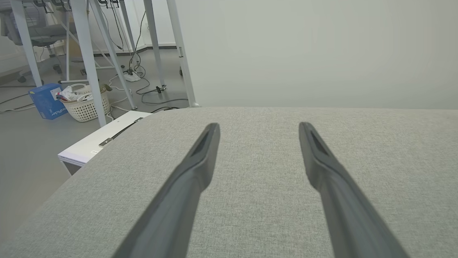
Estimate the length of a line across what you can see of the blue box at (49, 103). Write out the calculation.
Actual span ≈ 22.8 cm
Opposite edges: (43, 85), (54, 118)
Span in the image = √((54 − 43)² + (118 − 85)²) = 35 px
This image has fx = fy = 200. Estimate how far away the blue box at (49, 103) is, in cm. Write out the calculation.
Depth = focal length × actual span / span in the image = 200 × 22.8 / 35 = 130.3 cm
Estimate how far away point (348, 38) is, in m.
0.573
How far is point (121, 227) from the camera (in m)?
0.230
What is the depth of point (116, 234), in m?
0.222
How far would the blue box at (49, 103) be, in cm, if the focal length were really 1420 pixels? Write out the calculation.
Depth = focal length × actual span / span in the image = 1420 × 22.8 / 35 = 925.0 cm
